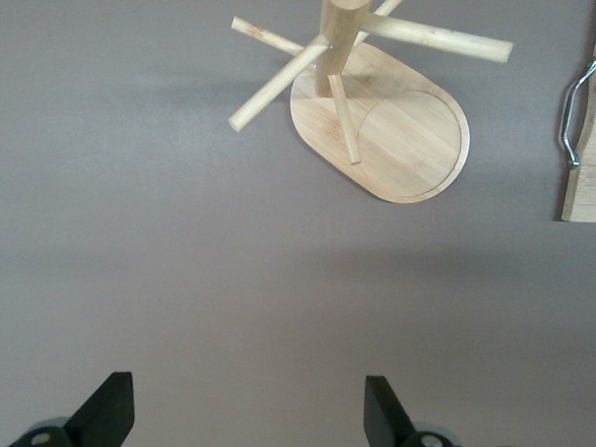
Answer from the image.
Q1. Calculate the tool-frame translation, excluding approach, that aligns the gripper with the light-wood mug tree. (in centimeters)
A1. right: 14.3cm, up: 17.6cm

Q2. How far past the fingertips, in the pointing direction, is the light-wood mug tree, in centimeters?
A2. 30.7cm

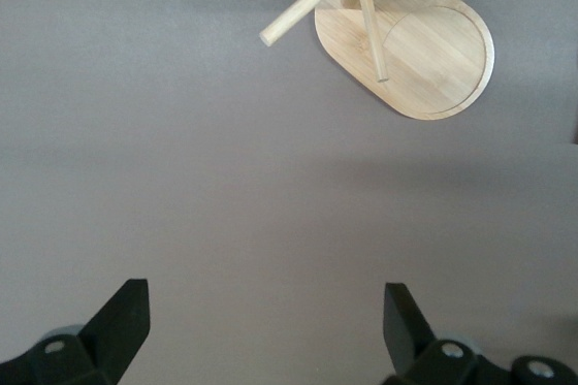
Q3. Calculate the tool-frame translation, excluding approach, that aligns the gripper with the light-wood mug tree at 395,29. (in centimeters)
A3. right: 12.7cm, up: 17.7cm

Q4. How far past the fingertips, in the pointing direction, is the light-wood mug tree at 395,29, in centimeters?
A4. 30.5cm

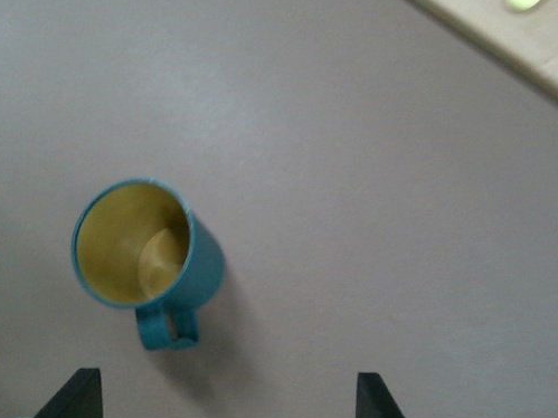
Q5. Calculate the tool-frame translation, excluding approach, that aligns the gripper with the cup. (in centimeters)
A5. left: 8.3cm, up: 2.3cm

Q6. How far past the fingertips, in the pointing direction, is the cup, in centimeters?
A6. 20.0cm

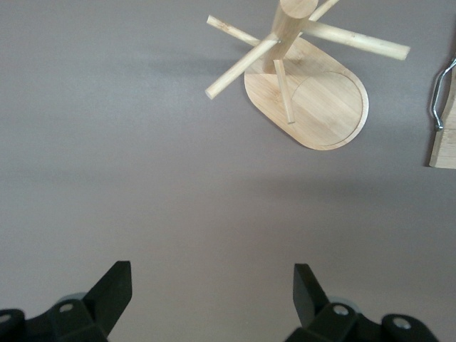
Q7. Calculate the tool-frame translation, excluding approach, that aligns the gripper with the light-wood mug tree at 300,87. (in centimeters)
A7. right: 12.5cm, up: 17.9cm

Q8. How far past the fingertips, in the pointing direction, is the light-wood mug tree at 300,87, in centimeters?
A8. 30.4cm

